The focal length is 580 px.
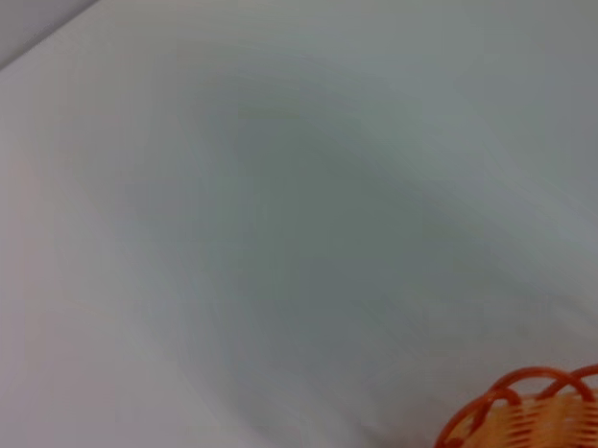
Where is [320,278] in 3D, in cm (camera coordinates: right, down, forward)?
(1.0, 2.5, 26.5)

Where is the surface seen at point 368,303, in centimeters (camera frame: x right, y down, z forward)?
(3.1, 3.6, 26.1)

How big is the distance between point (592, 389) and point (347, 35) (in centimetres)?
21.6

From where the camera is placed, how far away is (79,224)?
26.9 centimetres

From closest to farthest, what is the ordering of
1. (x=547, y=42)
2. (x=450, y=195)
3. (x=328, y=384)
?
(x=328, y=384)
(x=450, y=195)
(x=547, y=42)

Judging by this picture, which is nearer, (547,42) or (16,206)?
(16,206)

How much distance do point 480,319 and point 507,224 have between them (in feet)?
0.170

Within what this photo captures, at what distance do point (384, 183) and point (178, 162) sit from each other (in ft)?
0.335

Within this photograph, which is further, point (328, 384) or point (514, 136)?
point (514, 136)

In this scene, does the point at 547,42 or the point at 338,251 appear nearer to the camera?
the point at 338,251

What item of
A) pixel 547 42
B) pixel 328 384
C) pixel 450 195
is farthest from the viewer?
pixel 547 42

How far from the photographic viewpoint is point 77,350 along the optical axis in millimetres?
243

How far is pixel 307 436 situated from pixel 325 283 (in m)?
0.066

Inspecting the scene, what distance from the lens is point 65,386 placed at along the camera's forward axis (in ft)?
0.778

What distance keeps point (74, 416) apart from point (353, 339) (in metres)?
0.118

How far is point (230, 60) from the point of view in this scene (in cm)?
31.8

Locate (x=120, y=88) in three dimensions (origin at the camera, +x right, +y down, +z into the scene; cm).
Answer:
(-9.3, -7.0, 30.5)

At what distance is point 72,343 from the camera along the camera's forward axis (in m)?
0.245

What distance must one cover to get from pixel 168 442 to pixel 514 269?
0.170 metres

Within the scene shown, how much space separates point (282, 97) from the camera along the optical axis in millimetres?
309

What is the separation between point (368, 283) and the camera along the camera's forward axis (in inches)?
10.45

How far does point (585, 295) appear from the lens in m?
0.270

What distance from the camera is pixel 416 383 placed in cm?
24.7
